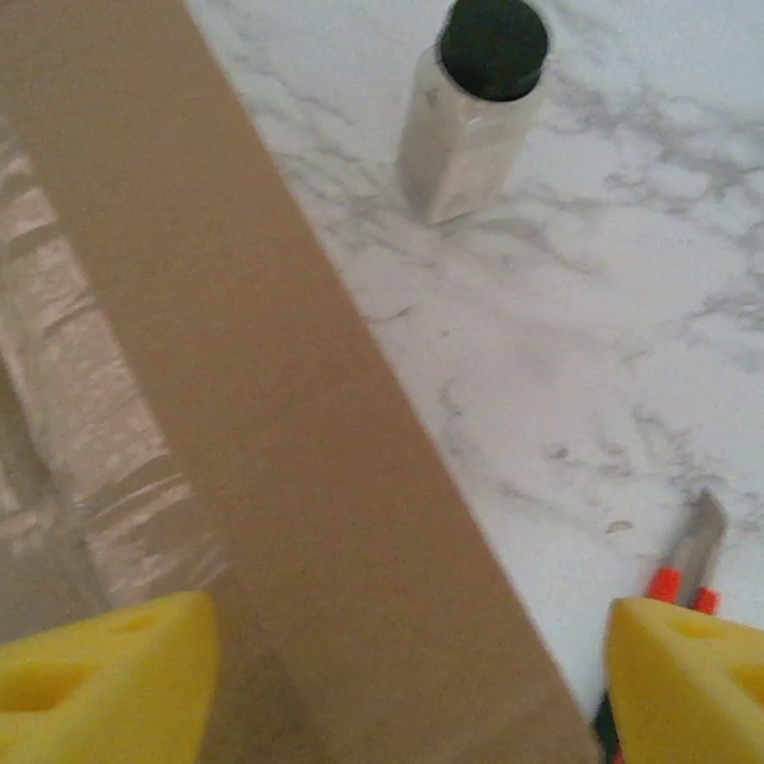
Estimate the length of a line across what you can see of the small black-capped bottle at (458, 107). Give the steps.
True size ~ 5.2 cm
Opposite edges: (411, 97), (530, 123)
Size in the image = sqrt((530 - 411)**2 + (123 - 97)**2) = 122 px
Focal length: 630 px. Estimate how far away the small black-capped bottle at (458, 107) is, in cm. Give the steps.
Depth = focal length * true size / size in the image = 630 * 5.2 / 122 = 26.9 cm
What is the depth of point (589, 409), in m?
0.317
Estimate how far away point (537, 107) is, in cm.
26.2
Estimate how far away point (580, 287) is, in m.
0.335
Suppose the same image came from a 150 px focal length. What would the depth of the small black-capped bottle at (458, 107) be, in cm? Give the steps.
Depth = focal length * true size / size in the image = 150 * 5.2 / 122 = 6.4 cm
